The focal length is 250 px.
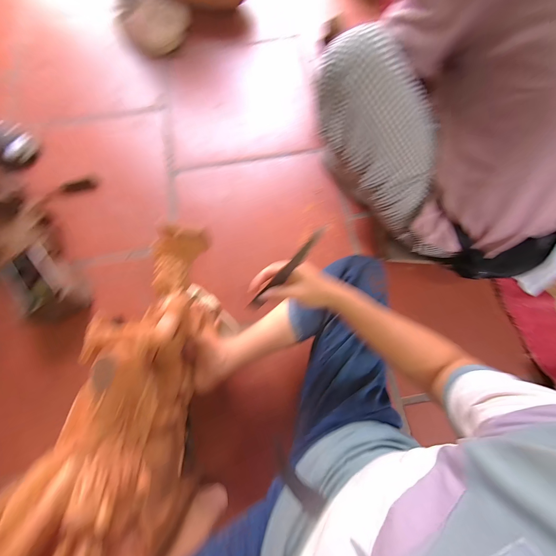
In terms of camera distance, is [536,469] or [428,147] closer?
[536,469]

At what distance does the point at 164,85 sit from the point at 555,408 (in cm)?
121.1

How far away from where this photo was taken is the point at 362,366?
436 mm

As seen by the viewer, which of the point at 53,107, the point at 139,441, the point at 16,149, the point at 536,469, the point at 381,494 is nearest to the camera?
the point at 536,469

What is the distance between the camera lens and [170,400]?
0.413 metres

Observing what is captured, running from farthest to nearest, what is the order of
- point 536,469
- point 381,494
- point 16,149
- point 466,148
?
point 16,149 > point 466,148 > point 381,494 > point 536,469

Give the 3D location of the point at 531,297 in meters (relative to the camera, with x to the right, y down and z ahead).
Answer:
(0.665, 0.050, 0.643)

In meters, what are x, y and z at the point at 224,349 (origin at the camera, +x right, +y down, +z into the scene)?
(-0.110, 0.149, 0.507)

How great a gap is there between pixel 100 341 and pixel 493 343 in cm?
88.6

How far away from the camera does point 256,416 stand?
1.996ft

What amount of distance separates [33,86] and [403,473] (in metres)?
1.327

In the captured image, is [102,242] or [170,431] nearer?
[170,431]

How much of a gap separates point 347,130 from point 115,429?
549 millimetres

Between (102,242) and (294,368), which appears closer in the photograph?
(294,368)

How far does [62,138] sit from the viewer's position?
76.5cm

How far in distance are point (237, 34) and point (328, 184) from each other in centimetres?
69.4

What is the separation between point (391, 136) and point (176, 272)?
0.437 meters

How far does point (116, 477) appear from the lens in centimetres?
29.9

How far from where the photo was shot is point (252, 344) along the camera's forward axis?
0.507 meters

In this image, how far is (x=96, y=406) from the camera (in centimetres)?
31.2

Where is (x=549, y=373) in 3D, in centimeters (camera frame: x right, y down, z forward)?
(65.3, 23.0, 59.1)

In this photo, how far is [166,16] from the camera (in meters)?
0.832

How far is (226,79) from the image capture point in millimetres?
895
